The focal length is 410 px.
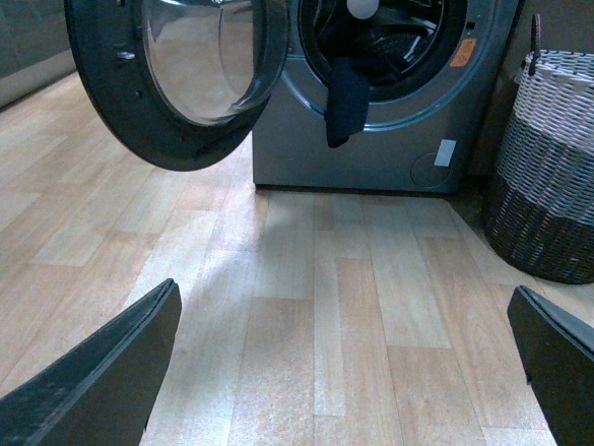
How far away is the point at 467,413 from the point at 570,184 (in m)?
0.491

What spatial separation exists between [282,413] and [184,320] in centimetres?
26.4

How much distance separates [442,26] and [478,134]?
29.0 cm

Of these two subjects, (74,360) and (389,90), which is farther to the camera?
(389,90)

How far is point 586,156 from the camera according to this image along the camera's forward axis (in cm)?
75.0

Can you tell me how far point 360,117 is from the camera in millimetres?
966

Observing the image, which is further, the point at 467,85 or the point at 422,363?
the point at 467,85

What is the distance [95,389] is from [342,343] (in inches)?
27.95

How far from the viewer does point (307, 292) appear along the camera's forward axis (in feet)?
2.788

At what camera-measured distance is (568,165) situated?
0.781 m

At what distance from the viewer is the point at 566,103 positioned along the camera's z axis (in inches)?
29.88

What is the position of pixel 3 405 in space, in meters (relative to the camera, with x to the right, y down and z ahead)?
(-0.045, 0.028, 0.063)

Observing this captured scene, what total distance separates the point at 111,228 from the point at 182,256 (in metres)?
0.220

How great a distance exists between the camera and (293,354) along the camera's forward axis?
71.6 cm

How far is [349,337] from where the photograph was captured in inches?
29.66

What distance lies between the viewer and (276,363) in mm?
698

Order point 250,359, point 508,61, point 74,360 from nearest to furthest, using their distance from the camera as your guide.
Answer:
point 74,360, point 250,359, point 508,61

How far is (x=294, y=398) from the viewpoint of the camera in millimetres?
641

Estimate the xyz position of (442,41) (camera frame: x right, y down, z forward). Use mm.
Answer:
(333, -417, 918)

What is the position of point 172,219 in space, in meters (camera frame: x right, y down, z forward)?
(-0.317, -0.008, 1.035)

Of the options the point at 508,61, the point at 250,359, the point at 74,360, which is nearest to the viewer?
the point at 74,360

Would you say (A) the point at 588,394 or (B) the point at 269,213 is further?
(B) the point at 269,213
